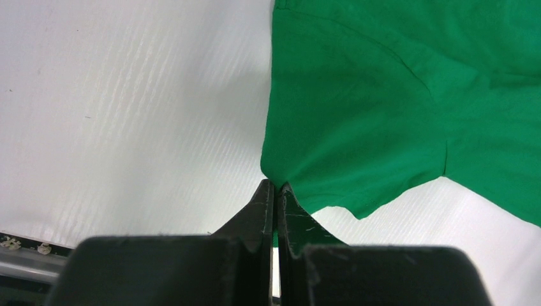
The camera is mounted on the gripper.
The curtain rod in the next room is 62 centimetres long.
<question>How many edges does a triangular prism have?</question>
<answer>A triangular prism has nine edges.</answer>
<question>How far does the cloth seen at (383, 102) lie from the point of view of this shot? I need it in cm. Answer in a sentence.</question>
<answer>The cloth seen at (383, 102) has a depth from the camera of 21.3 cm.</answer>
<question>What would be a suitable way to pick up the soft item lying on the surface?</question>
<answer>Pinch an edge and lift gently.</answer>
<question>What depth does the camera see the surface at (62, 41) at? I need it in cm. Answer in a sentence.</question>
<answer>Seen from the camera, the surface at (62, 41) lies at a depth of 17.5 cm.</answer>
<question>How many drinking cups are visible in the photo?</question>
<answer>There are no drinking cups visible.</answer>
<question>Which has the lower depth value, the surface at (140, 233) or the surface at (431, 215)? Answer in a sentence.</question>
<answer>Between the surface at (140, 233) and the surface at (431, 215), the lens is nearest to the surface at (140, 233).</answer>
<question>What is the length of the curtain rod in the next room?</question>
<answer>The curtain rod is 62 centimetres long.</answer>
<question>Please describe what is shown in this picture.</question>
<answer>A black gripper is positioned at the edge of a green piece of fabric lying on a whitish surface.</answer>
